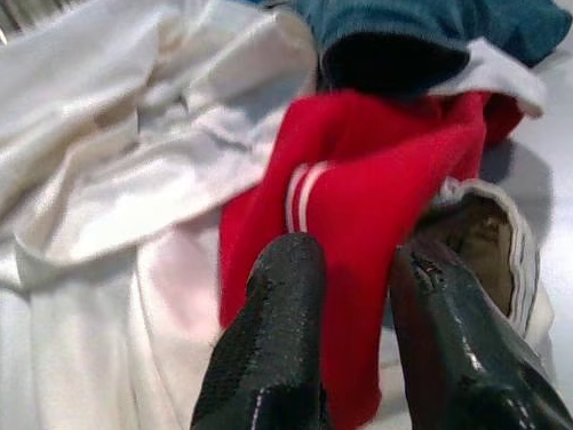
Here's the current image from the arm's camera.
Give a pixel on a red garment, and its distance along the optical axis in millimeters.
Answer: x=353, y=189, 122 mm
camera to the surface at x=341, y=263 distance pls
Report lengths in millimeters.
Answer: 107
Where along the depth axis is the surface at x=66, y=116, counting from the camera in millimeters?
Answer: 273
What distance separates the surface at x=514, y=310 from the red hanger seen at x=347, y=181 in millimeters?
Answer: No red hanger in this image.
